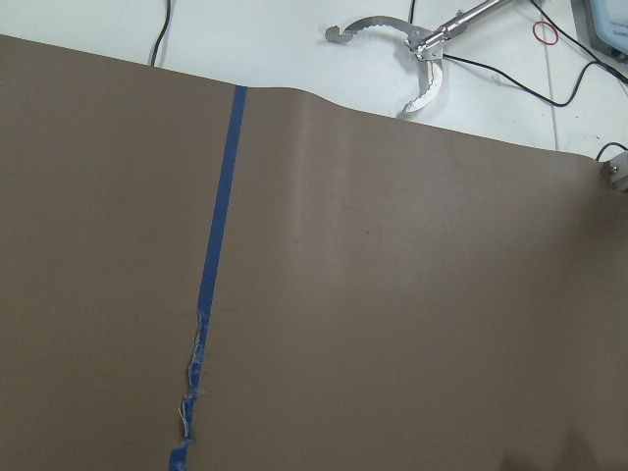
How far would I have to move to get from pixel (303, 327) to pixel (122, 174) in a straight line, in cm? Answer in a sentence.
Between pixel (303, 327) and pixel (122, 174), the distance is 17.9 cm.

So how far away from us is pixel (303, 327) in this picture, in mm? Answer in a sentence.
The estimated depth of pixel (303, 327) from the camera is 339 mm.

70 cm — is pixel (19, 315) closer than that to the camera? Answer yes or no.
yes

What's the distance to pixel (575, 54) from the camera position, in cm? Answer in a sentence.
The camera is separated from pixel (575, 54) by 65.7 cm.

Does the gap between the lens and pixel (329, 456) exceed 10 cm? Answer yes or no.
yes

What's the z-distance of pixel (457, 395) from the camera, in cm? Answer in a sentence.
Relative to the camera, pixel (457, 395) sits at a depth of 34.9 cm.

